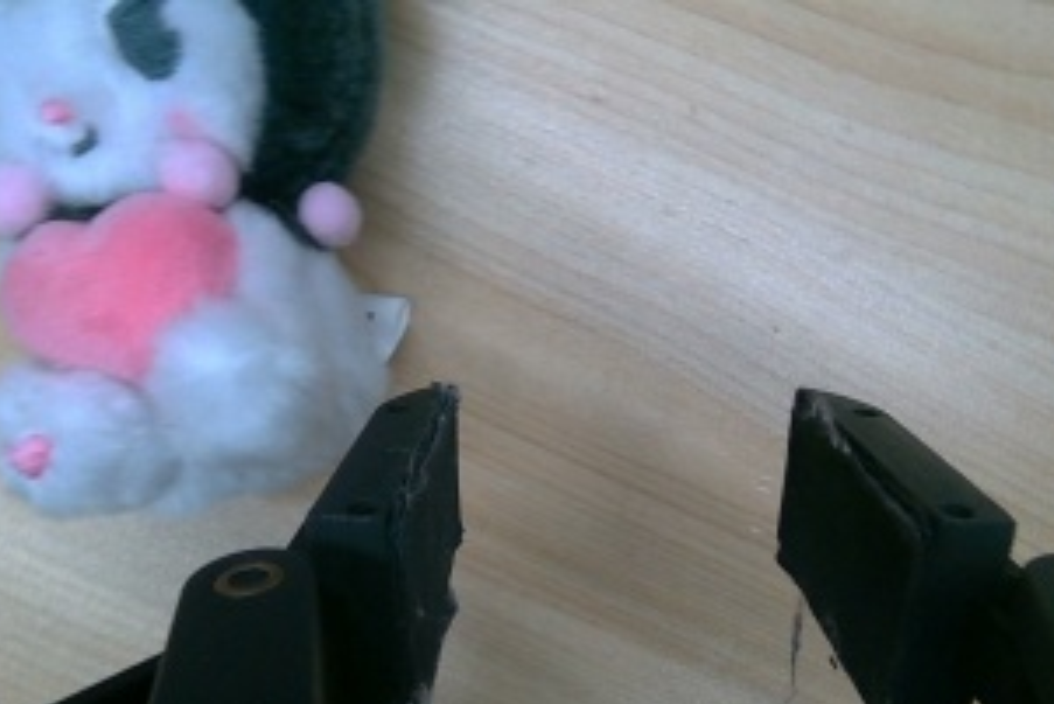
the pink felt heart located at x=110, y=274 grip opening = 2.9 cm
